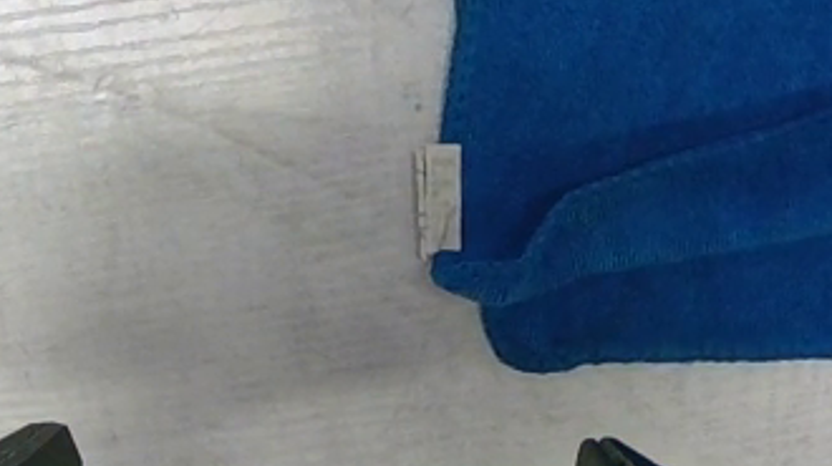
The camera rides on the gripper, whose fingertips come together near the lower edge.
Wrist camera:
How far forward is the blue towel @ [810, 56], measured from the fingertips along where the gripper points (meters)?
Something like 0.117 m.

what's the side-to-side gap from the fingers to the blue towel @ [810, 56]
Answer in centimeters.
About 10.9 cm right.

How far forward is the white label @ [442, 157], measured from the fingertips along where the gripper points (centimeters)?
Still 9.2 cm.

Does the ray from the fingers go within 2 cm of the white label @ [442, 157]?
No

